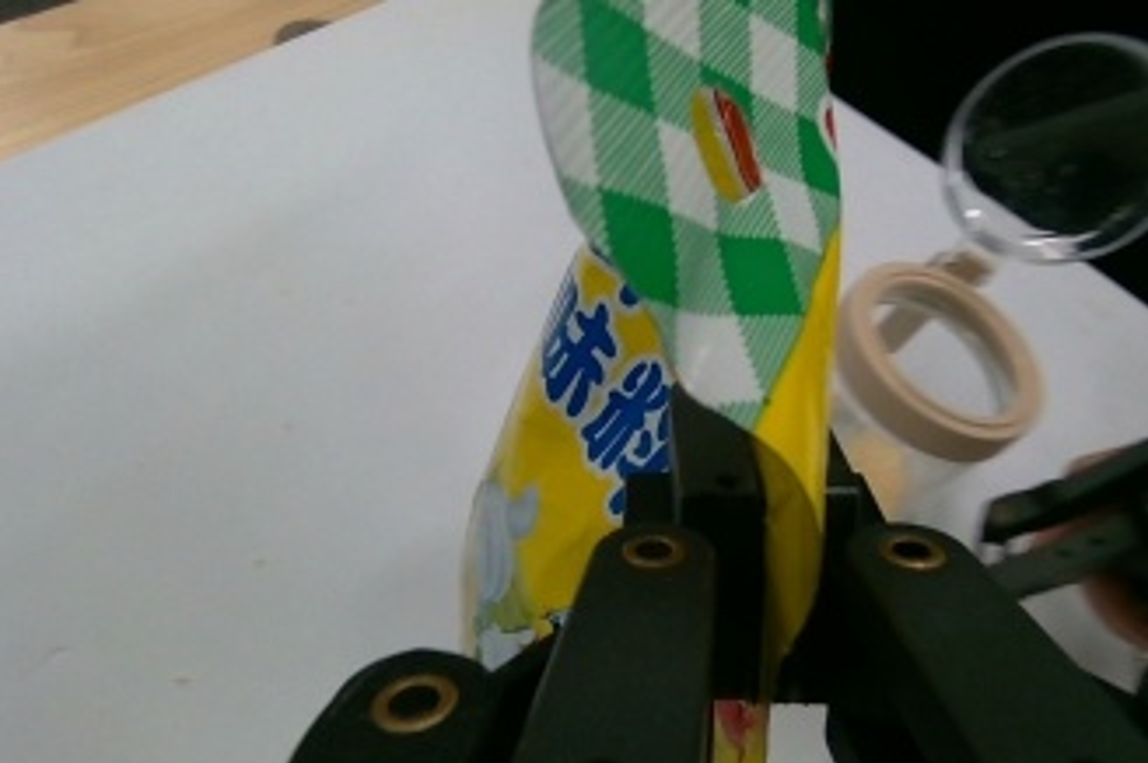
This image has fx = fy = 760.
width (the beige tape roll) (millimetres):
74
